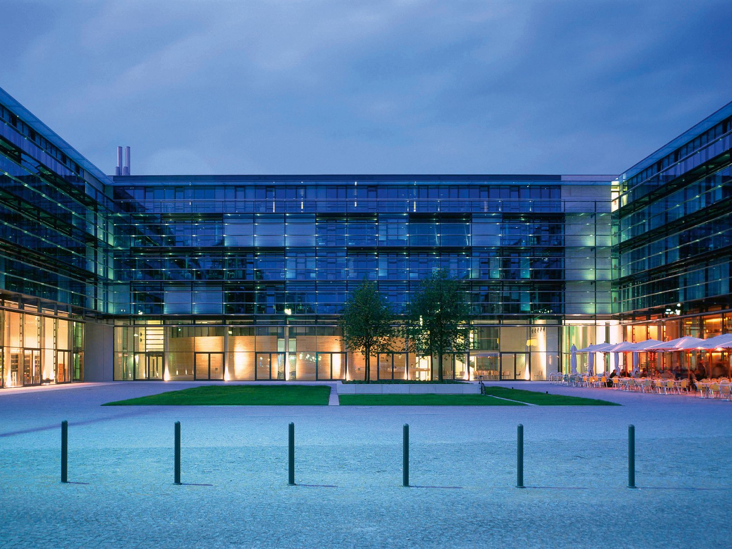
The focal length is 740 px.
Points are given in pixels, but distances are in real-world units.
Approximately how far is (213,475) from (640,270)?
4805 cm

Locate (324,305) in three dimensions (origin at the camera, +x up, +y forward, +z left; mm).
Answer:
(-2372, 57012, 3228)

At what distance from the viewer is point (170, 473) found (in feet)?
36.8

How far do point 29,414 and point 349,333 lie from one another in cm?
2232

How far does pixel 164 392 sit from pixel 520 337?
29.3 m

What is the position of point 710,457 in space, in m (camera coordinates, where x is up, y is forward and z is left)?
(-3.15, 12.70, -5.93)

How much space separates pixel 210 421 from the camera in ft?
64.8

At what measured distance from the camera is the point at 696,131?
150ft

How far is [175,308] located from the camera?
189 feet

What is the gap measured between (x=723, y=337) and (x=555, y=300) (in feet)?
78.5

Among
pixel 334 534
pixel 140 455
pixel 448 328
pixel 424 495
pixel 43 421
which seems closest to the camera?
pixel 334 534

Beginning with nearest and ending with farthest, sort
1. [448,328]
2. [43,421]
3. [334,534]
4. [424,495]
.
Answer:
[334,534], [424,495], [43,421], [448,328]

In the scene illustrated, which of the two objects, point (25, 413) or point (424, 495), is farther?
point (25, 413)

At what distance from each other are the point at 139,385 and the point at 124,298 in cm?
1067

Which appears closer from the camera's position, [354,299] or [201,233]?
[354,299]

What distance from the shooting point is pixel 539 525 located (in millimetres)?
7982

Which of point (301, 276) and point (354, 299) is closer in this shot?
point (354, 299)

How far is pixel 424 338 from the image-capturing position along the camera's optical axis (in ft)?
138

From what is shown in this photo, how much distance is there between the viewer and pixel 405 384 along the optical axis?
126 feet

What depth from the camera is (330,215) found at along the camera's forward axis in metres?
57.2

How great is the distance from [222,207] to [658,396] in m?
35.8

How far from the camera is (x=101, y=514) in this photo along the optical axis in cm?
856

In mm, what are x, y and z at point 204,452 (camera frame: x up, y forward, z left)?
(-3243, 13425, 2936)
